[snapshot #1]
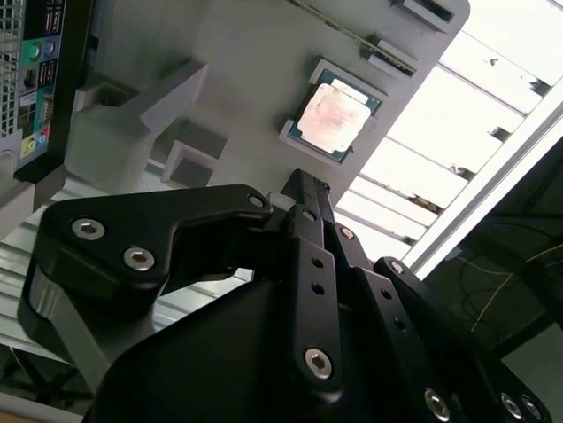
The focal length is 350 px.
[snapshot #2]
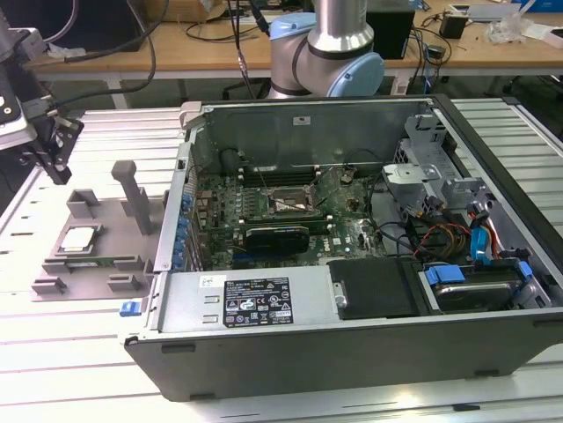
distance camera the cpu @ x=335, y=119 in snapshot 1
approx. 25.2 cm

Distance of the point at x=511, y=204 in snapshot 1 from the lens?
approx. 116.2 cm

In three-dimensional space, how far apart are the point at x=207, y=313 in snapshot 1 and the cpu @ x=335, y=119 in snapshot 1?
approx. 20.6 cm

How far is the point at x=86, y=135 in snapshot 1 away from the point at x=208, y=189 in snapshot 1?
approx. 6.3 cm

